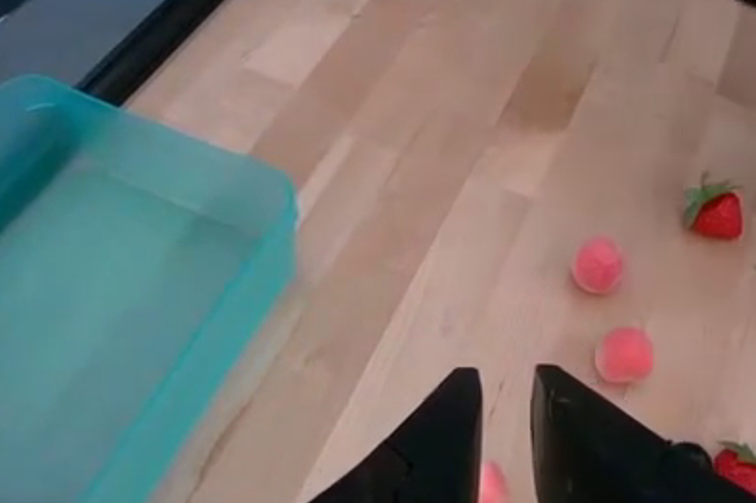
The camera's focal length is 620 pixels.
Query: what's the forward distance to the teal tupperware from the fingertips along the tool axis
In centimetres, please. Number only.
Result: 25.6
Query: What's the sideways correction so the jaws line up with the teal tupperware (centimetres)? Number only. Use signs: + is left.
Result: 23.4
